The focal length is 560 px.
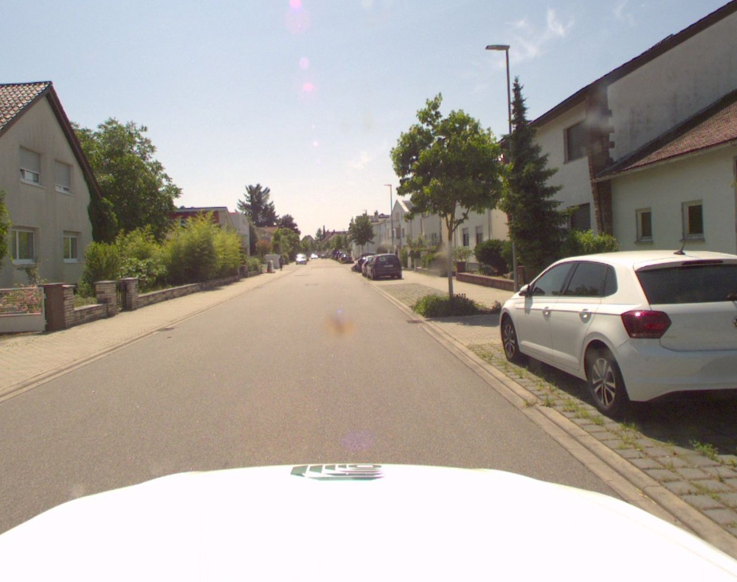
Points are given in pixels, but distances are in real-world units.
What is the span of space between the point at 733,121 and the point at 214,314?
13856 mm

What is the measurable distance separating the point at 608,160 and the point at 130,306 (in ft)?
52.2

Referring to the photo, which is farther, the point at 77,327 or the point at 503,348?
the point at 77,327

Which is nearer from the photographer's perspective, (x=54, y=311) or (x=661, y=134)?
(x=54, y=311)

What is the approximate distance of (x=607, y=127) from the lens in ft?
60.1

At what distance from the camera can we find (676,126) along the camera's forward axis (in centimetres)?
1834

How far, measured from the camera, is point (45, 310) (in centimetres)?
1201

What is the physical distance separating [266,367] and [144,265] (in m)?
18.2

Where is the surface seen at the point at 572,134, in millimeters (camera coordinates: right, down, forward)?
(7597, -5869, 21317)

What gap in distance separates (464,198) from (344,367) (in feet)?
26.7

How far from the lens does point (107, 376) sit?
732 centimetres

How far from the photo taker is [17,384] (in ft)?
23.1

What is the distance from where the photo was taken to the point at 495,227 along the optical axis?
1268 inches

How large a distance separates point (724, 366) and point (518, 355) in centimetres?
311

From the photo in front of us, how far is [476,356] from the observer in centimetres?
811

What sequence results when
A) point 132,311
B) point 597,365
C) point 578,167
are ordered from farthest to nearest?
point 578,167 > point 132,311 > point 597,365

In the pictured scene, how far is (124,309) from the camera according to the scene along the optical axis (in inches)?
663

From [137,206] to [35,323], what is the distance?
67.0 feet

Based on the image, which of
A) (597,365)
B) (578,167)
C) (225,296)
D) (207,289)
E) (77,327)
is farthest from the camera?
(207,289)

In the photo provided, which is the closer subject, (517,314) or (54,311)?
(517,314)

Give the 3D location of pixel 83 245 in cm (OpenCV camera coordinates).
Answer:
(-1261, -196, 2363)

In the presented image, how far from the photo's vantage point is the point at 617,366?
503 centimetres

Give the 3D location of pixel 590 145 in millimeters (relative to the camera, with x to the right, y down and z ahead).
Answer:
(7123, -4714, 18438)
